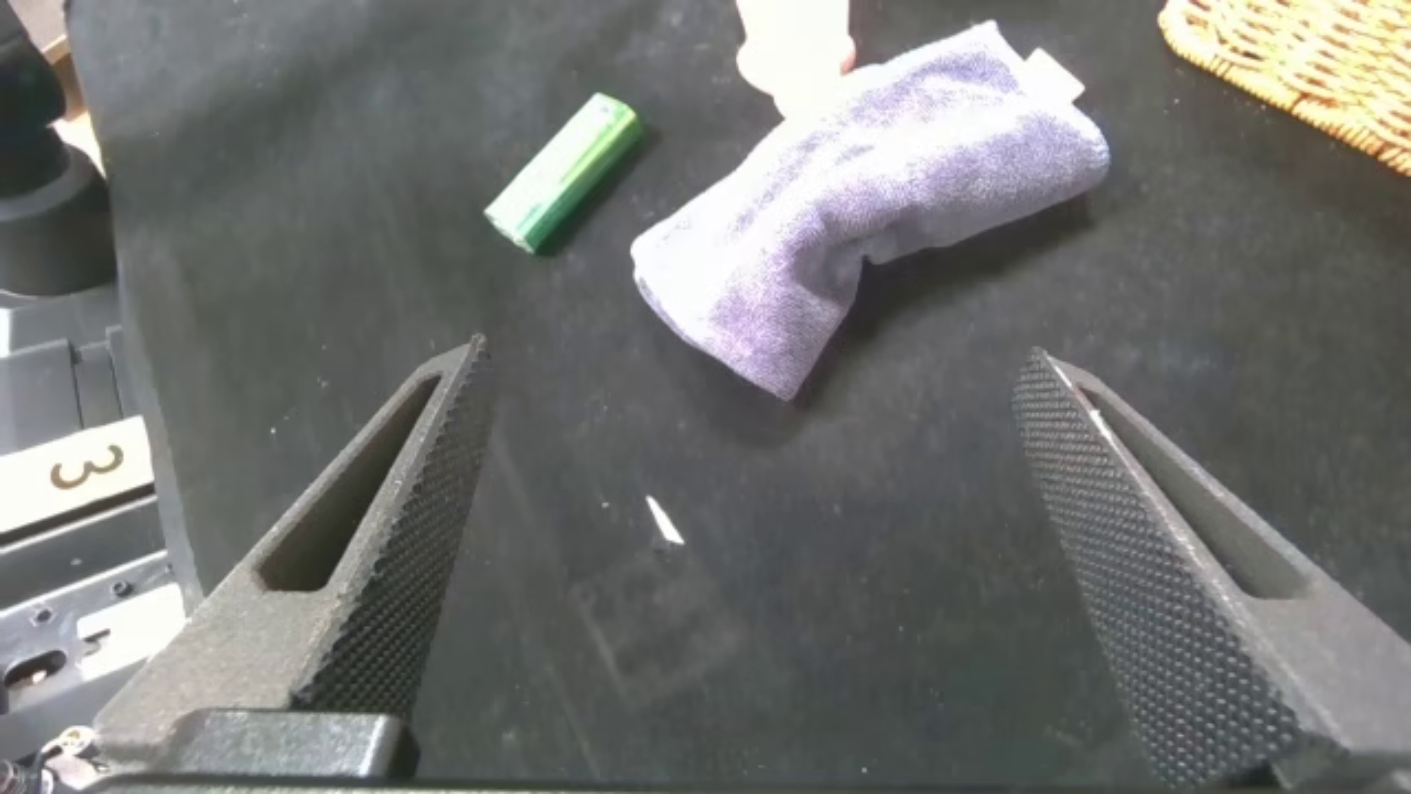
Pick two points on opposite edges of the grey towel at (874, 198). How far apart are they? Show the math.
Physical span ≈ 16.0 cm
Opposite edges: (681, 334), (1035, 86)
Span in the image = sqrt((1035 - 681)^2 + (334 - 86)^2) = 432 px
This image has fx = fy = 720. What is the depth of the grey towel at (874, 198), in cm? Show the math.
Depth = focal length * physical span / span in the image = 720 * 16.0 / 432 = 26.7 cm
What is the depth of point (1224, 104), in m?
0.270
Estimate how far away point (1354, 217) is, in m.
0.240
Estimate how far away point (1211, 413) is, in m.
0.228
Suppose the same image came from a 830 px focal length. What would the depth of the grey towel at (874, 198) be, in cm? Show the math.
Depth = focal length * physical span / span in the image = 830 * 16.0 / 432 = 30.7 cm
